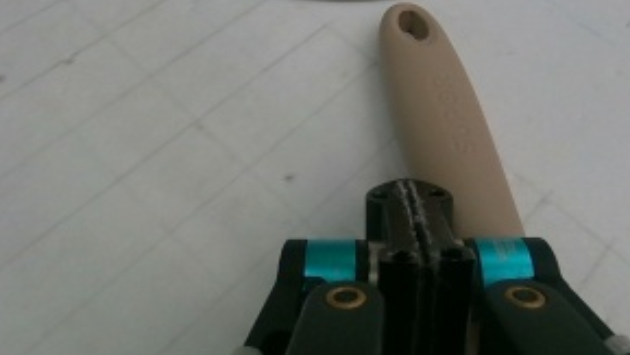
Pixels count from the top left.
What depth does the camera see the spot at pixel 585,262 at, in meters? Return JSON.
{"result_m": 0.108}

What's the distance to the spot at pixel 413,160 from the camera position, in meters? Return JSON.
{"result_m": 0.100}

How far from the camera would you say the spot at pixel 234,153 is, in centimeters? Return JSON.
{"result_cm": 12.2}

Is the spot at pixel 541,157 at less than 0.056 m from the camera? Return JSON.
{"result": false}

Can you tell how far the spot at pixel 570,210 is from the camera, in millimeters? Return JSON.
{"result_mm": 115}

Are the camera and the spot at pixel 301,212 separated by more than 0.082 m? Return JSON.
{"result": true}

